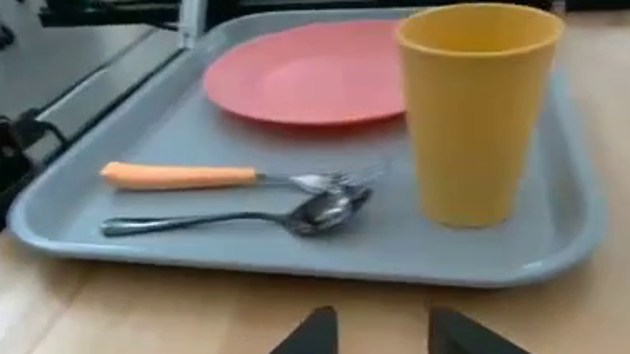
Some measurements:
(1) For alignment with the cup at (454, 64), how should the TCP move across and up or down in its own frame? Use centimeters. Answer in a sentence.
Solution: The gripper should go 4.0 cm to the right and 4.4 cm up.
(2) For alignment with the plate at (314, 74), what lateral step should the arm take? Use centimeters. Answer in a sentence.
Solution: For the fingers to line up with the plate at (314, 74), the hand should shift 3.9 cm to the left.
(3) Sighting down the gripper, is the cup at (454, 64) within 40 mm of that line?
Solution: nope
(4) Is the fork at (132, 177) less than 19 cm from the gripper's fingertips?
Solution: nope
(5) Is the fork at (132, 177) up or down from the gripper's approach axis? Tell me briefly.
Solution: Shift down.
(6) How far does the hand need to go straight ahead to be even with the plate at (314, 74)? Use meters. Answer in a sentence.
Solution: Along the gripper's pointing direction, the plate at (314, 74) lies ahead of the fingertips by 0.447 m.
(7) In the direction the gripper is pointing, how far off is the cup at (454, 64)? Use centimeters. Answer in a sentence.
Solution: For the fingertips to be even with the cup at (454, 64), the arm must advance 16.4 cm.
